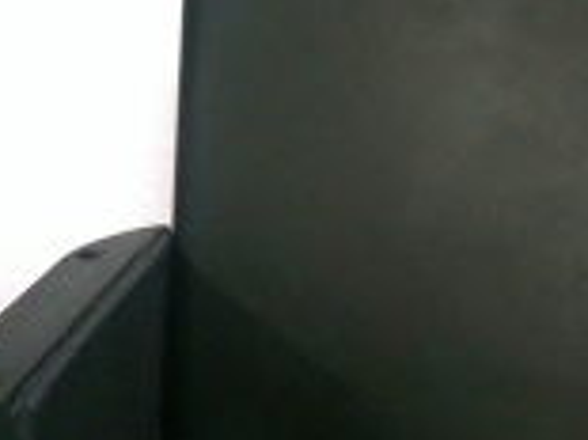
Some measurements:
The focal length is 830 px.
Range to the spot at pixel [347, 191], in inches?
3.3 inches.

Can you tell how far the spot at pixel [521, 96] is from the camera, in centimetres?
8.1 centimetres.

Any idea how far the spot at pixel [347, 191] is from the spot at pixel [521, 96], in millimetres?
20 millimetres.

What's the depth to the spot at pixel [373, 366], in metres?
0.080 metres.

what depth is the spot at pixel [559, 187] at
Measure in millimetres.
79 millimetres.

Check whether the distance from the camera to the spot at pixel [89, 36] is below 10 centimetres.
No.

